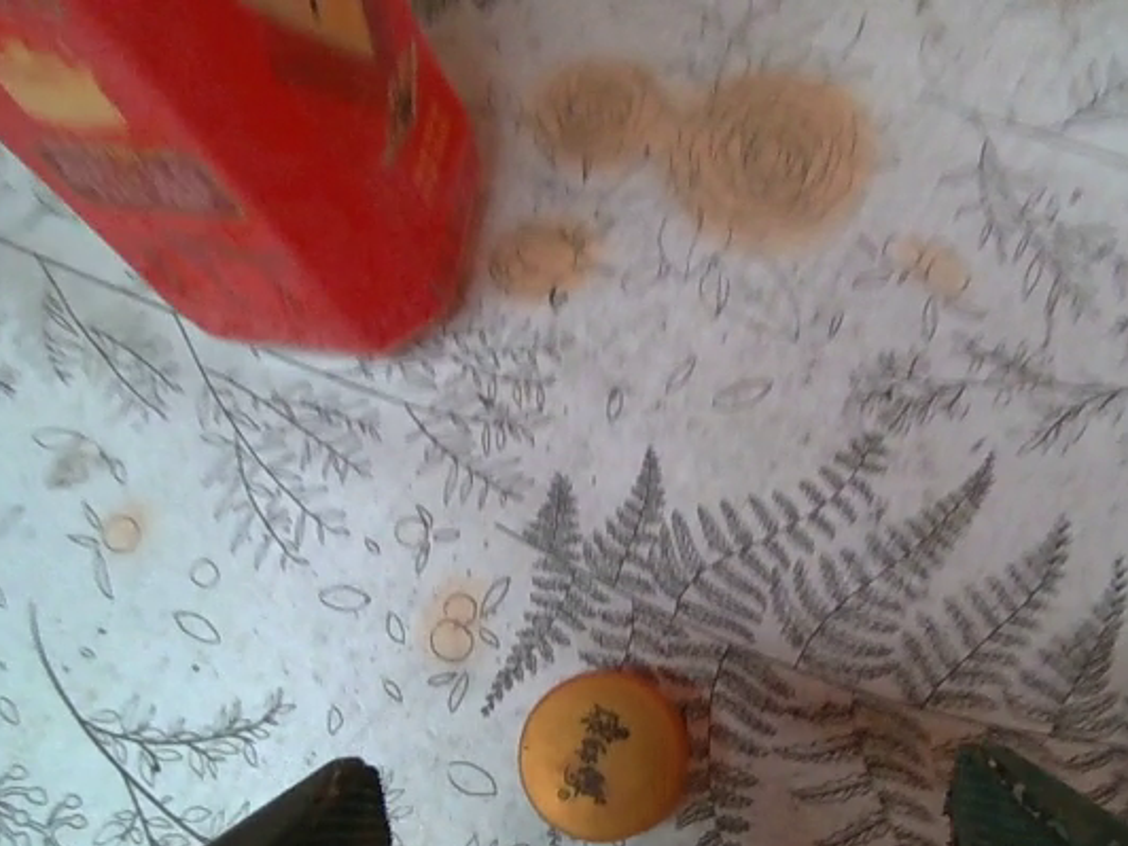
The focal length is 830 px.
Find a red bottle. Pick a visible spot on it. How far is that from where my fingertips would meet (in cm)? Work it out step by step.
Where the fingertips would meet: at (669, 793), depth ≈ 9.6 cm
Red bottle: at (270, 153), depth ≈ 12.1 cm
Forward = object depth - fingertip depth = 12.1 - 9.6 = 2.5 cm
Right of the fingertips ≈ -5.8 cm
Down from the fingertips ≈ -8.6 cm
Distance = √(forward² + right² + down²) = √(2.5² + (-5.8)² + (-8.6)²) = 10.7 cm
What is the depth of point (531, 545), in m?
0.166
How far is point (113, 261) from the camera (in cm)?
19.2
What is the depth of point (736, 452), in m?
0.167
